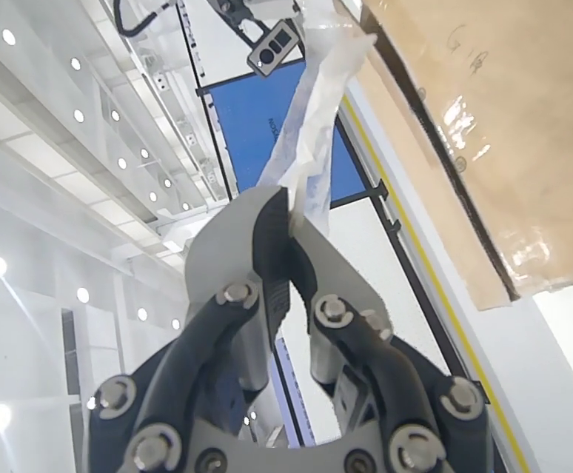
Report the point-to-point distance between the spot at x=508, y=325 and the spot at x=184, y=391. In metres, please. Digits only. 1.93
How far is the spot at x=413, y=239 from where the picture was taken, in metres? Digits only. 2.37
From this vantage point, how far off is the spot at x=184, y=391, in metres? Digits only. 0.07
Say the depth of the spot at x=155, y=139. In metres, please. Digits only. 7.36
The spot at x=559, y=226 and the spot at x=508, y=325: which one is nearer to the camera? spot at x=559, y=226
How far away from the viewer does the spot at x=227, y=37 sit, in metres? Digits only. 3.16
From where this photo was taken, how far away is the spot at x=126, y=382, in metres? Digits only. 0.08
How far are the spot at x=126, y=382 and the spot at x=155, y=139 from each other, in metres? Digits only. 8.05
